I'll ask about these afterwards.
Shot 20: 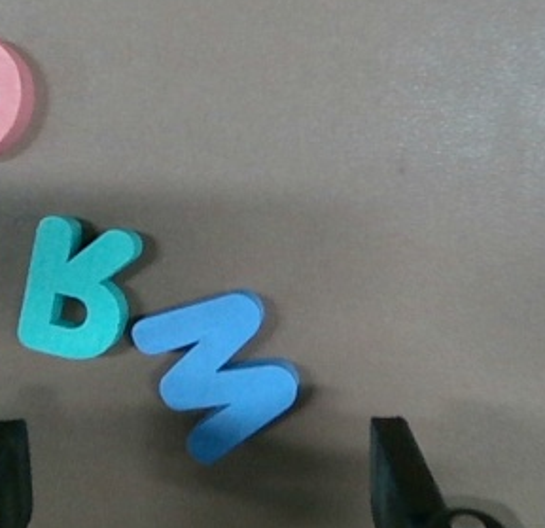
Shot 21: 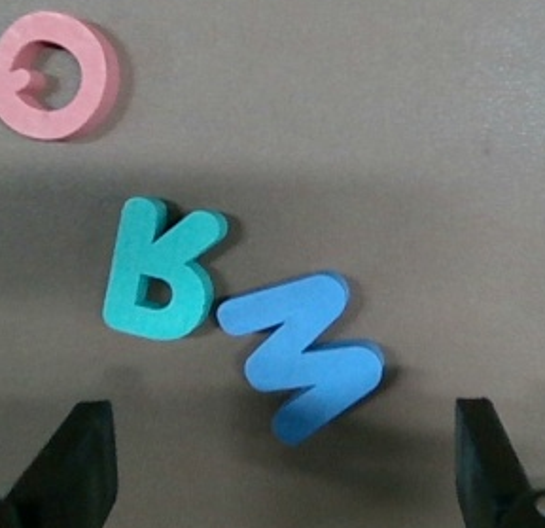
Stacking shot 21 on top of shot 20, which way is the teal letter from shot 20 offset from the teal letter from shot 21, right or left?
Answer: left
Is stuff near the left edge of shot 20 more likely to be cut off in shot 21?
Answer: no
